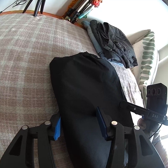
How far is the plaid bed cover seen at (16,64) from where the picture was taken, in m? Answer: 0.097
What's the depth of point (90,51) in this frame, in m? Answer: 0.257
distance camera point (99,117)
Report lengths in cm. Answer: 9.6
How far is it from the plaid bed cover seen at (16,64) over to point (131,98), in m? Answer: 0.405
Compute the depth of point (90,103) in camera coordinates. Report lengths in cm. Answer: 11.9
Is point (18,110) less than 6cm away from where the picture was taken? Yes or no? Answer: No
